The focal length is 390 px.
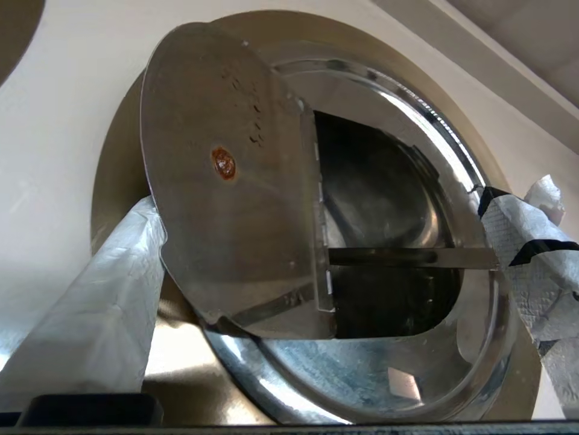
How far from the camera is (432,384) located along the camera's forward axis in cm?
20.2

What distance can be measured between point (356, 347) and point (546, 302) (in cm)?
11.7

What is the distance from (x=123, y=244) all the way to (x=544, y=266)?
95 millimetres

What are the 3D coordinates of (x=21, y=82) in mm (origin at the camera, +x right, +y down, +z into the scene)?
(-105, -53, 155)

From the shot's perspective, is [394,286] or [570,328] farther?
[394,286]

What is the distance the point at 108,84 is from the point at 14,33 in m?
0.039

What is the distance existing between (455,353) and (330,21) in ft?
0.705

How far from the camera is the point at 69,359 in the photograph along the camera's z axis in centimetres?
6.3

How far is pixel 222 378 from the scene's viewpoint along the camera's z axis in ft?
0.505

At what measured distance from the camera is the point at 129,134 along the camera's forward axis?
0.167m

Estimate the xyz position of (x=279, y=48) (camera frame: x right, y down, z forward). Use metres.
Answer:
(-0.005, -0.096, 0.222)

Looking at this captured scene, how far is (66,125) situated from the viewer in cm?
15.9

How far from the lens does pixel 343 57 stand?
0.243 m

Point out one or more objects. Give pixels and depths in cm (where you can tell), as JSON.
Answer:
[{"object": "flat ladle handle", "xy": [414, 257]}, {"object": "stainless lid", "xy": [226, 182], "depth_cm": 14.9}]

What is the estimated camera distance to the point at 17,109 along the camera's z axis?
0.151 meters

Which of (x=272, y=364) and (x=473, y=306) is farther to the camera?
(x=473, y=306)

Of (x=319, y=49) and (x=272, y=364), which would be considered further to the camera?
(x=319, y=49)

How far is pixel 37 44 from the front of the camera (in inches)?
6.44
